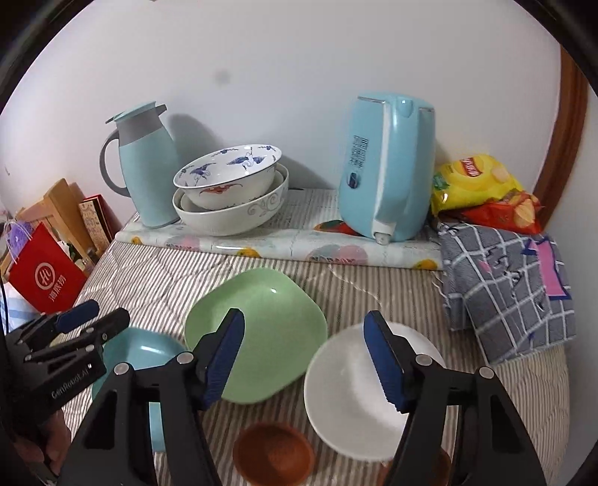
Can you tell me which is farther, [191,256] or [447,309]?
[191,256]

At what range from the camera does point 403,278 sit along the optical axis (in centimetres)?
29.0

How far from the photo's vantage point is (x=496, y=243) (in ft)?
0.742

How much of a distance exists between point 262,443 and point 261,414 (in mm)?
34

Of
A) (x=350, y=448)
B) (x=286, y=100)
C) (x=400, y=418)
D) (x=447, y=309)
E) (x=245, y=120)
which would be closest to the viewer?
(x=350, y=448)

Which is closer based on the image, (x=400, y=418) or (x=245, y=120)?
(x=400, y=418)

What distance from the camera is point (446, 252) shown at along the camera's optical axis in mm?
250

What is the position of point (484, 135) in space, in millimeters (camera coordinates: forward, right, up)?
(293, 346, 230)

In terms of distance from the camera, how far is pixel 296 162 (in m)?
0.418

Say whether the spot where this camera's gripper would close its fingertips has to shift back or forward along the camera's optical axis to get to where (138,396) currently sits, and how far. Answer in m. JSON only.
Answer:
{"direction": "back", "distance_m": 0.077}

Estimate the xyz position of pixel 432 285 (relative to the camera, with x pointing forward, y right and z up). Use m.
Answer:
(0.278, 0.176, -0.041)

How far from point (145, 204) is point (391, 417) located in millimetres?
499

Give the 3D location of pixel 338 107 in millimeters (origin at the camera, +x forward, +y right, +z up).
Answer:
(329, 58, 252)

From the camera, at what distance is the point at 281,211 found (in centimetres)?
40.0

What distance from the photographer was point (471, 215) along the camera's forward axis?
30.2 cm

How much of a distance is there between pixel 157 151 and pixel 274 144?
8.69 inches

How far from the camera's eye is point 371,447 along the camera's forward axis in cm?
12.5

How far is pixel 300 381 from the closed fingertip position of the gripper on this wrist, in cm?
12.6

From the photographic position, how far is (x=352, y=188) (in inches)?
11.88

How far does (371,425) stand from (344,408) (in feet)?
0.105

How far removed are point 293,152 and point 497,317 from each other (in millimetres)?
414

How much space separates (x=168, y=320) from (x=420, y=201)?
381mm

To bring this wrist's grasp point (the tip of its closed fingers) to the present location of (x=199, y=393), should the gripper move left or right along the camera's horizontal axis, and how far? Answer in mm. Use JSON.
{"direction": "left", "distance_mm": 35}

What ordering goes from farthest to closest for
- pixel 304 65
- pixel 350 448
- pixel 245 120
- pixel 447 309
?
pixel 245 120, pixel 304 65, pixel 447 309, pixel 350 448

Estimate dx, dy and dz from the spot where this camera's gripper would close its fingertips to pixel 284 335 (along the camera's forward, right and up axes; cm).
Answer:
(12.0, -2.3, -5.5)

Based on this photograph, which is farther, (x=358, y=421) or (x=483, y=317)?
(x=483, y=317)

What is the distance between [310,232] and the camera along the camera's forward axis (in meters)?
0.338
